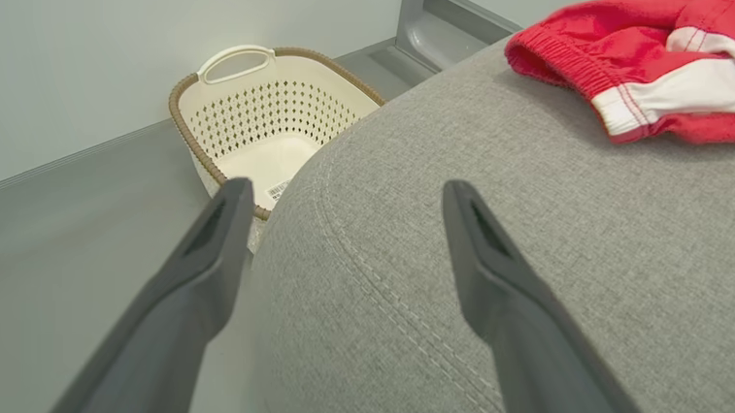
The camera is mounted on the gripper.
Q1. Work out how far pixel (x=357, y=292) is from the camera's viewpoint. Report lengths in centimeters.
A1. Roughly 20.9 centimeters

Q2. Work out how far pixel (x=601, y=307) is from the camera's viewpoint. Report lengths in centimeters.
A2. Roughly 19.2 centimeters

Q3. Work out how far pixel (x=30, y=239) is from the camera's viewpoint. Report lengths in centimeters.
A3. Roughly 51.2 centimeters

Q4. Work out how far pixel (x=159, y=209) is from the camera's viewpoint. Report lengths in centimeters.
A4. Roughly 56.0 centimeters

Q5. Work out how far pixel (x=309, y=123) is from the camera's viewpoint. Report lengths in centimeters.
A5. Roughly 69.1 centimeters

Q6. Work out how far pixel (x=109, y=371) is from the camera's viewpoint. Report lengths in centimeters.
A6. Roughly 6.3 centimeters

